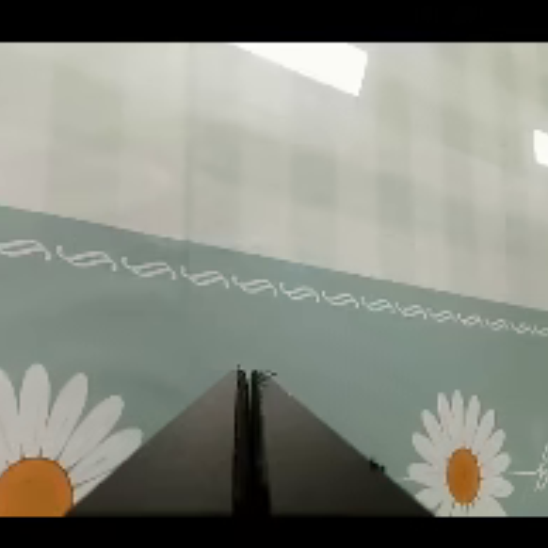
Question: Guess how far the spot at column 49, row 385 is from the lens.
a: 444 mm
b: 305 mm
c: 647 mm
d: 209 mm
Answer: b

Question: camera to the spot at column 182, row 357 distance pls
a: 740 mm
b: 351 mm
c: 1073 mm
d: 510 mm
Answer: b

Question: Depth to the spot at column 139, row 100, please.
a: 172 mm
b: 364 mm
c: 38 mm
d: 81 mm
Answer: b

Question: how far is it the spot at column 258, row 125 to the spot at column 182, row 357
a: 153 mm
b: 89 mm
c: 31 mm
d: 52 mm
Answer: a

